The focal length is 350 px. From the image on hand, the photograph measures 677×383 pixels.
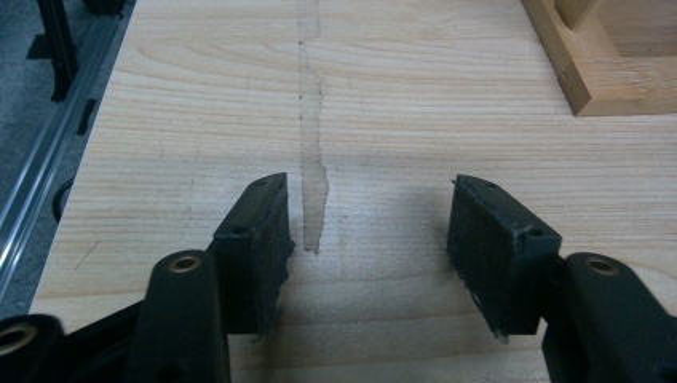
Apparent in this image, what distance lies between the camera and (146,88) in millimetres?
136

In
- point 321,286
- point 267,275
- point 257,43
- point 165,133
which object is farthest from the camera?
point 257,43

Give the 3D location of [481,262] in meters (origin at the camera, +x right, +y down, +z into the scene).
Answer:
(0.032, 0.016, 0.077)

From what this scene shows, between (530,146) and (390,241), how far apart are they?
6.4cm

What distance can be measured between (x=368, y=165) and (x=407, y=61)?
54 mm

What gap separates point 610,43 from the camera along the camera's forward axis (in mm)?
135

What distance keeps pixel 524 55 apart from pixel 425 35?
42 millimetres

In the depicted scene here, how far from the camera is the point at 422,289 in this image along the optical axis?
101mm

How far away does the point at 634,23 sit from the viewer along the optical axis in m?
0.147

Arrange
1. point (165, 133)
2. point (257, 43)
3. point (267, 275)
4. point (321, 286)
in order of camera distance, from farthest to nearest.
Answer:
point (257, 43) → point (165, 133) → point (321, 286) → point (267, 275)

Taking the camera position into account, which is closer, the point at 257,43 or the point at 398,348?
the point at 398,348

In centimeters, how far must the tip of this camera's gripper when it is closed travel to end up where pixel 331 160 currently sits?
2.3

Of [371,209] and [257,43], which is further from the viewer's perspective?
[257,43]

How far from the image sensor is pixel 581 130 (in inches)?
5.03

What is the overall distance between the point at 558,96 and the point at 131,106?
0.542 feet

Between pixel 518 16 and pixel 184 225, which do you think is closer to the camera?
pixel 184 225

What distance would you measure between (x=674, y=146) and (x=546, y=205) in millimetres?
58

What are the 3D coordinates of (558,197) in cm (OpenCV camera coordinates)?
(7.3, 0.2, 11.5)

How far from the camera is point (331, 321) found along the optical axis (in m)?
0.097

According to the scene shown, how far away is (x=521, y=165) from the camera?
0.121 metres

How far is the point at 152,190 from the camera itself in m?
0.115

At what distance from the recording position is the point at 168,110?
0.131 m

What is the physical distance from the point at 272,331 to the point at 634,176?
0.131 m

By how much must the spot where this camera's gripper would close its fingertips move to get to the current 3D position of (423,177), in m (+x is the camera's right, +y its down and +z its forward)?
(0.019, -0.012, 0.005)

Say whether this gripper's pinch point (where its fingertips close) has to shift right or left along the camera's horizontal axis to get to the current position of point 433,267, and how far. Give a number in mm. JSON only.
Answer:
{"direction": "right", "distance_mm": 19}

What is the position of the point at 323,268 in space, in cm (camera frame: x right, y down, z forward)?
(-0.5, 2.3, 10.4)

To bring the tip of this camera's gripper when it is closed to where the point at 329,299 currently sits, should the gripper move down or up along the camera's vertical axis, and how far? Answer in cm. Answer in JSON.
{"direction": "down", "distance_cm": 2.3}
